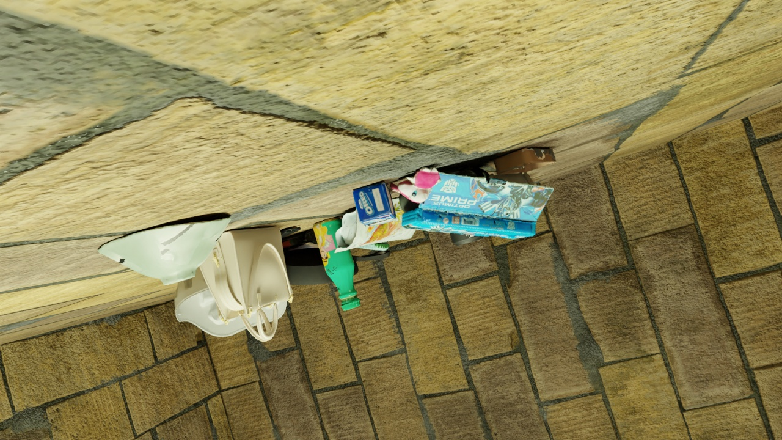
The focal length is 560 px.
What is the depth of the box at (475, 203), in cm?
103.6
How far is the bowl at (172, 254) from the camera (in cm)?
74.8
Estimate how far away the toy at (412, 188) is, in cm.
92.2
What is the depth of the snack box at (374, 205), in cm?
100.0
